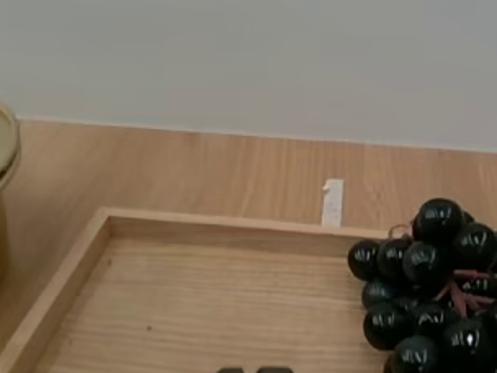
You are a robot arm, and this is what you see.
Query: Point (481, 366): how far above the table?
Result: ~4.4 cm
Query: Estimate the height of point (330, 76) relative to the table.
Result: ~5.1 cm
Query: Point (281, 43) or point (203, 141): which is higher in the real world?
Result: Point (281, 43)
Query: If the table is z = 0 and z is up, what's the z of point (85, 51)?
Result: ~5.8 cm
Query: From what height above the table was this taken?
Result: ~22.2 cm
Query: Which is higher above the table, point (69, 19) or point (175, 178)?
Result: Point (69, 19)
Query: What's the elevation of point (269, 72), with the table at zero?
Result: ~5.1 cm
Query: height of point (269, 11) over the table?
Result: ~9.5 cm
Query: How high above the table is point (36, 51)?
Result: ~5.5 cm
